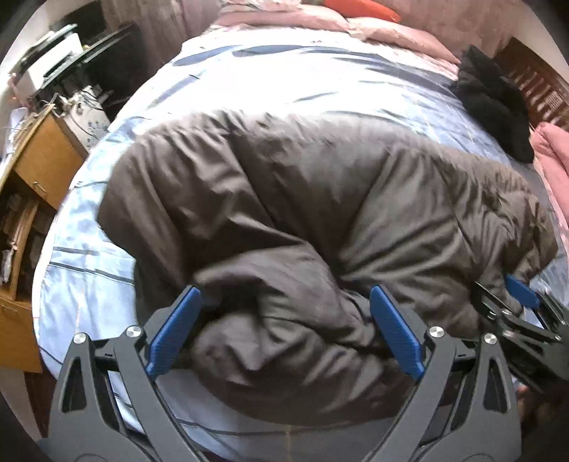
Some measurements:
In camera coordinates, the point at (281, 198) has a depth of 5.8 inches.
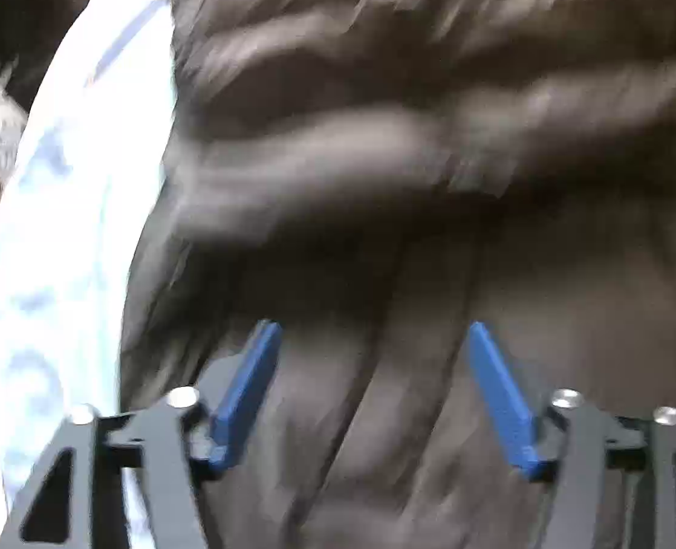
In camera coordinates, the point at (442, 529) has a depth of 4.6 inches.
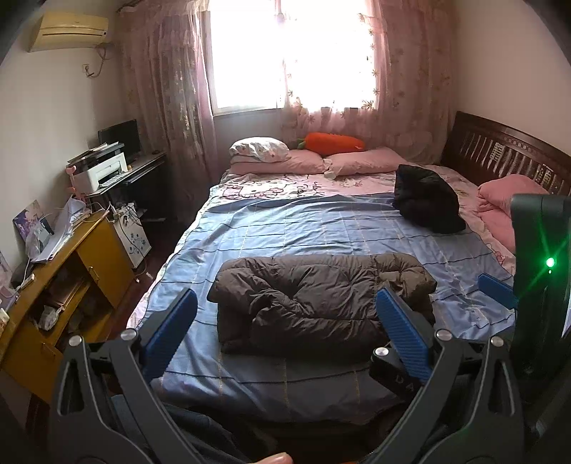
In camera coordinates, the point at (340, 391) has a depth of 14.7 inches.
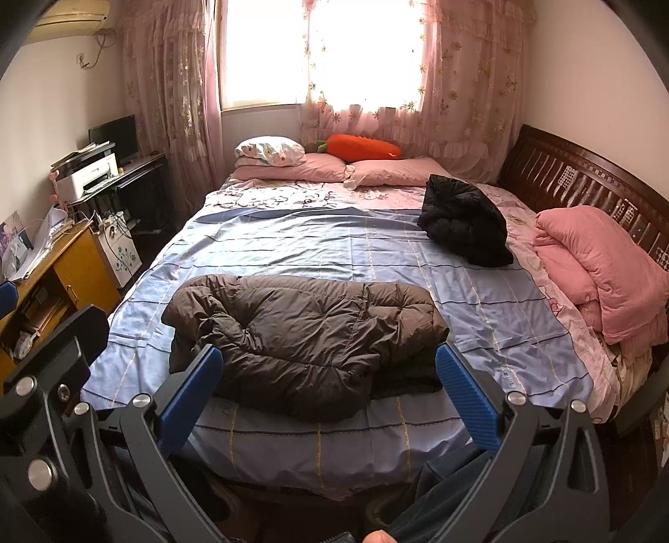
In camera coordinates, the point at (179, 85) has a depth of 45.5 inches.
